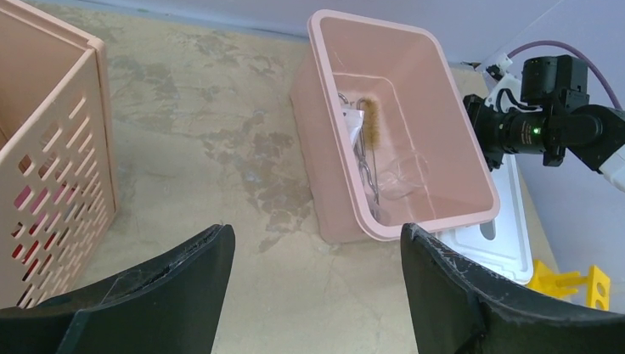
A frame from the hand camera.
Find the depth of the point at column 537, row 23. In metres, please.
0.711 meters
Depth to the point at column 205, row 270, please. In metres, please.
0.117 meters
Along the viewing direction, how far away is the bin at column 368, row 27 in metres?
0.486 meters
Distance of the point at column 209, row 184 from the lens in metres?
0.459 meters
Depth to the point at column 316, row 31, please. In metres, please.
0.421 meters
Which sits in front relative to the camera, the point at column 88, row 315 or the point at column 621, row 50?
The point at column 88, row 315
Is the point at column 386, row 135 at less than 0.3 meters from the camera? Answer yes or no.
No
